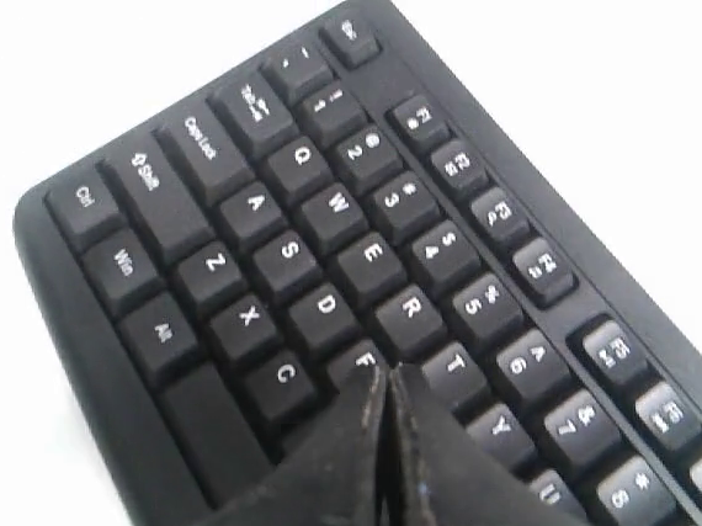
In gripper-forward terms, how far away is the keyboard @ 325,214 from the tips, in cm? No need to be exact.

~7 centimetres

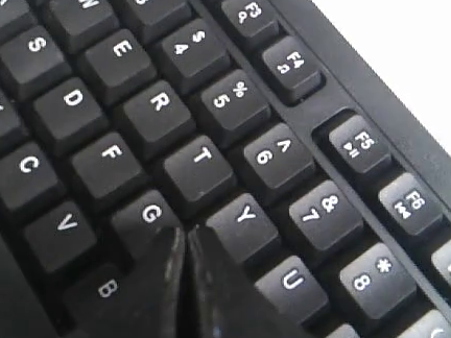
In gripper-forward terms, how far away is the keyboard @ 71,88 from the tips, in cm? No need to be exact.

~3 centimetres

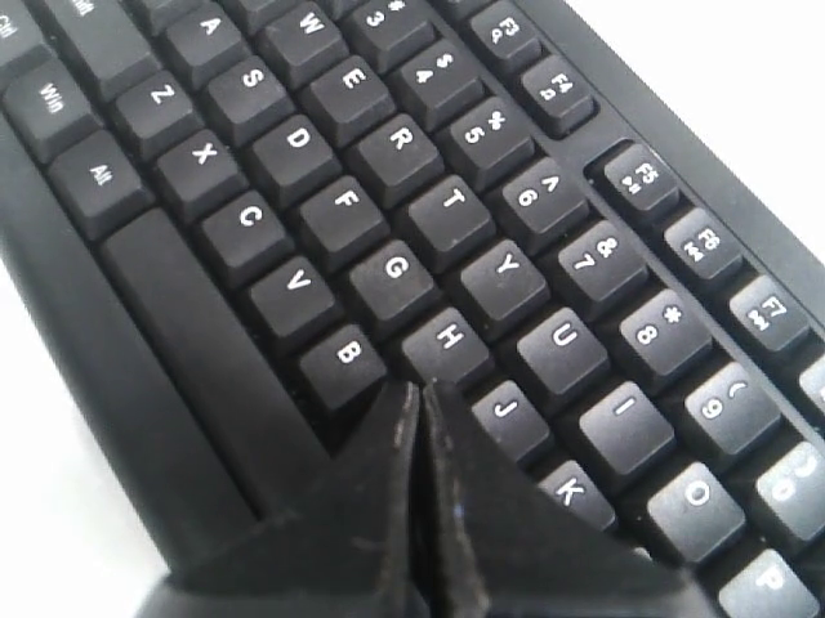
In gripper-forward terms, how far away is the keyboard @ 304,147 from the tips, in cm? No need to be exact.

~4 centimetres

